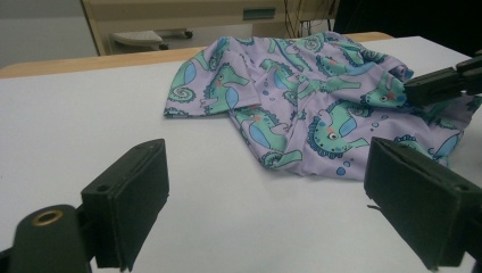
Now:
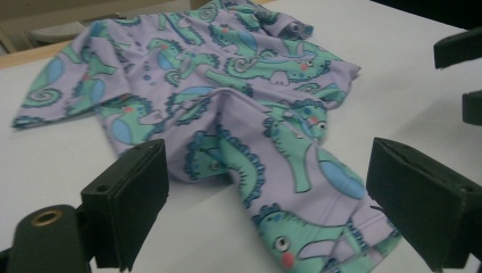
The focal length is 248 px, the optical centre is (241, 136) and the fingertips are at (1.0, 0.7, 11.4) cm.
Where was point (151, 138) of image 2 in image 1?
[286, 147]
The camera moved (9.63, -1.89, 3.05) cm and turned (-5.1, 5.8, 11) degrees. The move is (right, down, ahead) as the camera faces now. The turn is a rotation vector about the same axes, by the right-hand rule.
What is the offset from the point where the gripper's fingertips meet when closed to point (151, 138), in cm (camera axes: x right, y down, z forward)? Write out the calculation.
In image 1: (286, 147)
Lens distortion: small
Without the rotation = (286, 147) rotated by (5.1, -5.8, -11) degrees = (260, 119)
Parallax in x = 260 - 151 = 109 px
Pixels from centre = 260 - 241 = 19 px
Depth = (focal length * move right - pixels from centre * move ahead) / parallax = (248 * 9.63 - 19 * 3.05) / 109 = (2388.24 - 57.95) / 109 = 2330.29 / 109 = 21.4 cm
Right of the camera = (x - centre x) * depth / focal length = (151 - 241) * 21.4 / 248 = -7.8 cm
Down from the camera = (y - centre y) * depth / focal length = (138 - 136) * 21.4 / 248 = 0.2 cm
From the fingertips = (right, down, depth) - fingertips = (-7.8, 0.2, 21.4) - (1.0, 0.7, 11.4) = (-8.8, -0.5, 10.0) cm
Between the fingers? no
